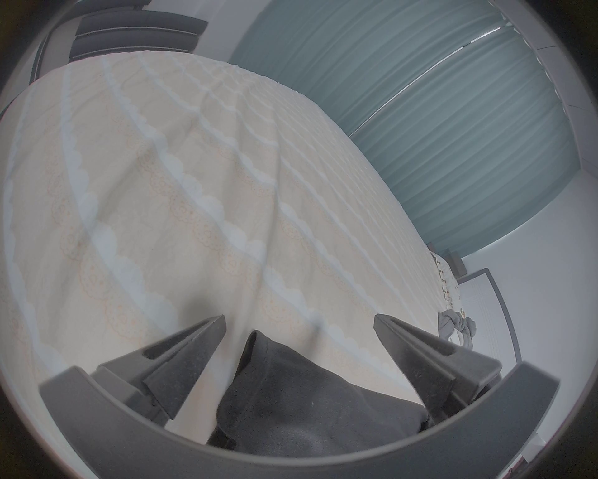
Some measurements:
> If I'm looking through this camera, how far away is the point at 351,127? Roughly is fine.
It's about 118 cm away.
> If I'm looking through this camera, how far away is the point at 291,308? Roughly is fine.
It's about 13 cm away.
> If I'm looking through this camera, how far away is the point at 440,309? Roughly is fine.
It's about 56 cm away.
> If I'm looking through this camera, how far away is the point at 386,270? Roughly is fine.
It's about 29 cm away.
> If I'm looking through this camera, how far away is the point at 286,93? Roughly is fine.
It's about 51 cm away.
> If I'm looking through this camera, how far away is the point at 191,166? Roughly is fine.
It's about 12 cm away.
